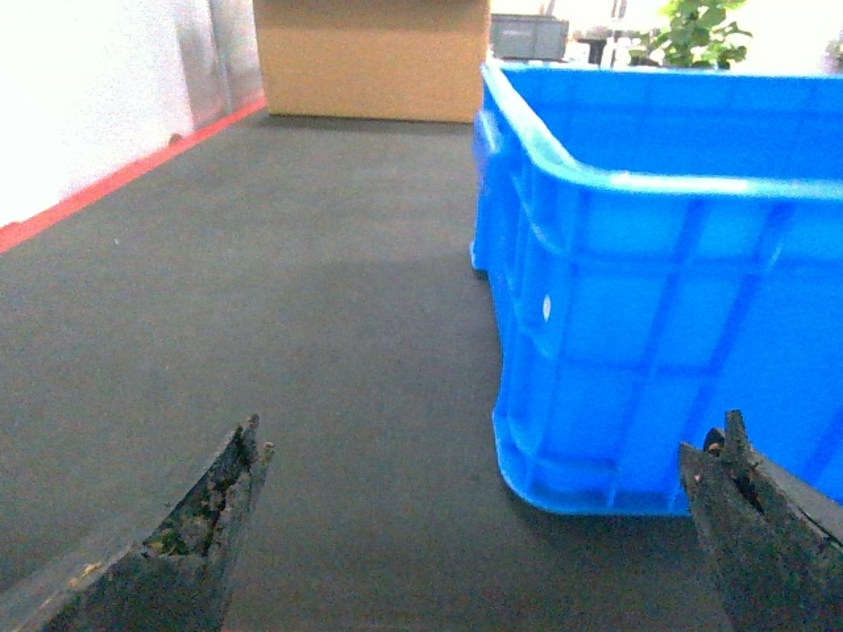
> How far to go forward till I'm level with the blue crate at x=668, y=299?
Along the tool axis, the blue crate at x=668, y=299 sits beyond the tool tip by 9.9 centimetres.
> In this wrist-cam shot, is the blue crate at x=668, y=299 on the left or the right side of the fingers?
From the hand's current position, the blue crate at x=668, y=299 is to the right.
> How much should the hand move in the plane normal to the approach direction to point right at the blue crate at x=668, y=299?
The alignment correction needed for the blue crate at x=668, y=299 in the end effector's frame is 7.8 centimetres right and 2.0 centimetres down.
